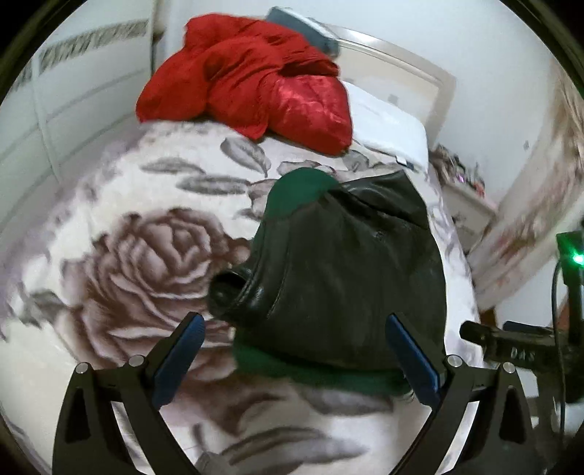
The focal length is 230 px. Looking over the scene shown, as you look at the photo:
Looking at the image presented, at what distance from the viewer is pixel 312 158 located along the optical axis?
676 millimetres

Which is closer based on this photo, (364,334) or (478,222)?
(364,334)

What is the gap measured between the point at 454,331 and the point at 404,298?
329 mm

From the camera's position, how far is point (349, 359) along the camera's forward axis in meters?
0.166

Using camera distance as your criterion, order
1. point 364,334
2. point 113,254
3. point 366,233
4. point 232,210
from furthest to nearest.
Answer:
point 232,210, point 113,254, point 366,233, point 364,334

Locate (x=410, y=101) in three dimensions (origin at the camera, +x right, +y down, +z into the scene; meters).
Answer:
(0.623, -0.765, 0.881)

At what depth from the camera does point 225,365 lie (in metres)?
0.276

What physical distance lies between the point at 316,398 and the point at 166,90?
1.053 m

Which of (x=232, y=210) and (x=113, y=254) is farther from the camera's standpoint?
(x=232, y=210)

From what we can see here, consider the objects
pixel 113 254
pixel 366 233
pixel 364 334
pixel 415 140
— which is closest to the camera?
pixel 364 334

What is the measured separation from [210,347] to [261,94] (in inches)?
27.96

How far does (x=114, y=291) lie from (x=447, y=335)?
65.3 centimetres

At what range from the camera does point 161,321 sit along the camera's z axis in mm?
291

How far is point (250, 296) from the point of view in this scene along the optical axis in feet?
0.483

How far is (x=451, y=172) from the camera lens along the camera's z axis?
94.9 centimetres

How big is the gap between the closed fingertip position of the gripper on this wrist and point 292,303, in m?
0.030

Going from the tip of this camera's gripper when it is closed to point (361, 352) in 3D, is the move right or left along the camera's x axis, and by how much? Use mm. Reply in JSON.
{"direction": "right", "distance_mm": 58}

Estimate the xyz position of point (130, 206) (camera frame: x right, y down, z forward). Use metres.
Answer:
(-0.380, -0.091, 0.419)

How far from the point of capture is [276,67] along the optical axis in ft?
1.910

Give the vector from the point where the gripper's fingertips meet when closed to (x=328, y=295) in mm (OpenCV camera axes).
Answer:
(28, 5, 43)

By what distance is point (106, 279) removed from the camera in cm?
29.9

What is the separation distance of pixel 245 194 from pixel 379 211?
0.369 meters

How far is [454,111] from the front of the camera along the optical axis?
857 millimetres

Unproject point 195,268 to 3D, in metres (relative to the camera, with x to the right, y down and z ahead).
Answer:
(-0.171, 0.039, 0.368)

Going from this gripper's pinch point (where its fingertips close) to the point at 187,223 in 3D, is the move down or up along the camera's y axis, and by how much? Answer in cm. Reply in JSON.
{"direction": "up", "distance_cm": 8.1}

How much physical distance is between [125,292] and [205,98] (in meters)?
0.718

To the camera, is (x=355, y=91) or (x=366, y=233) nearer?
(x=366, y=233)
